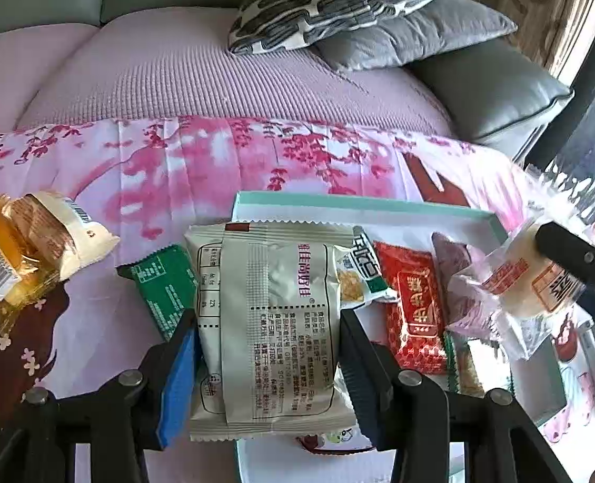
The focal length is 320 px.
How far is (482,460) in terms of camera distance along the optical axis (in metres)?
0.055

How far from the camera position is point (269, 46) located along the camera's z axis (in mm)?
433

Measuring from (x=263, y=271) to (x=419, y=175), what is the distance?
0.311 m

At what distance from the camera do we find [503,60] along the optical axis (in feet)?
1.503

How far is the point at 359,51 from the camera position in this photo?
454 millimetres

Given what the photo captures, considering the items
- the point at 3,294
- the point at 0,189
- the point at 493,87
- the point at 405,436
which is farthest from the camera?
the point at 493,87

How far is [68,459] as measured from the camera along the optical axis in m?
0.052

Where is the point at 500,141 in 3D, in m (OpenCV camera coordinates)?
(0.389, -0.184, 0.505)

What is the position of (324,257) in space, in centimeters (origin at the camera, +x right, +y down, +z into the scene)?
(1.0, 0.6, 11.7)

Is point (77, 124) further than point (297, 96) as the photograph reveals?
No

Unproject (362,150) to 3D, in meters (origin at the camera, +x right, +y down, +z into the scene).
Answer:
(0.077, -0.106, 0.363)

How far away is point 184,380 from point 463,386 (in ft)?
0.703

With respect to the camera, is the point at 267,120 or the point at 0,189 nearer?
the point at 0,189

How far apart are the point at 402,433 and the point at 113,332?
0.193 m

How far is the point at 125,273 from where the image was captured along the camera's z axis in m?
0.198

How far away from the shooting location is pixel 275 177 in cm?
30.4

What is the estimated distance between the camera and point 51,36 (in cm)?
48.0

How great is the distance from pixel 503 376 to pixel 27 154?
0.504 metres

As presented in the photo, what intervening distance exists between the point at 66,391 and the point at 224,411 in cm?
13.9

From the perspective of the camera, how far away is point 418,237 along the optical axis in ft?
0.994

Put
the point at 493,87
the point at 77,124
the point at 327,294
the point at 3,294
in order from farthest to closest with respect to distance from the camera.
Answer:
the point at 493,87
the point at 77,124
the point at 3,294
the point at 327,294

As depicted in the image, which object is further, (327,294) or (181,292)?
(181,292)

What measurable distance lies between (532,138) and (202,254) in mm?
725
